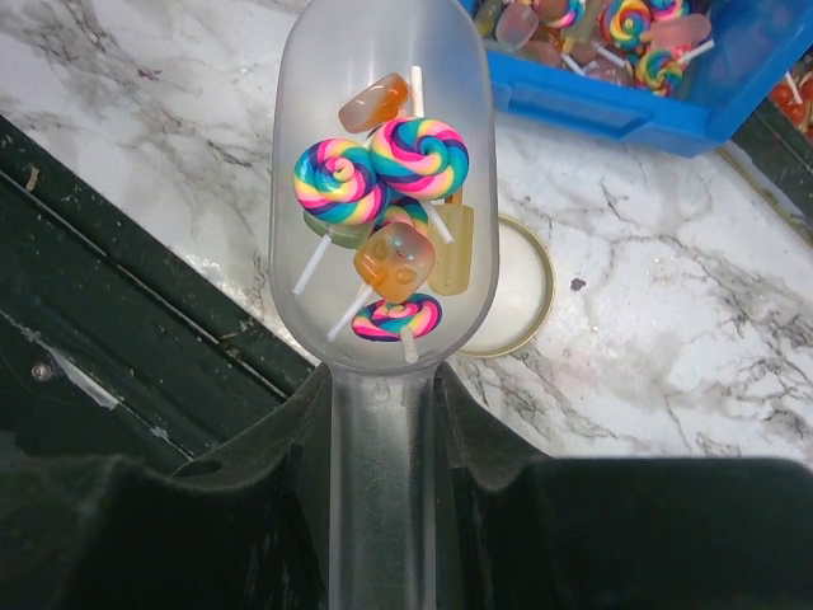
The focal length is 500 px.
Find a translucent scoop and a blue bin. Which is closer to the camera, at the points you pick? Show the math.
Translucent scoop: at (346, 45), depth ≈ 14.1 cm
Blue bin: at (764, 37), depth ≈ 21.6 cm
Compare the depths: 14.1 < 21.6
Closer to the camera: translucent scoop
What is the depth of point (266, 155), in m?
0.30
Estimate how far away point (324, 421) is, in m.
0.10
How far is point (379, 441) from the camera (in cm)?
11.6
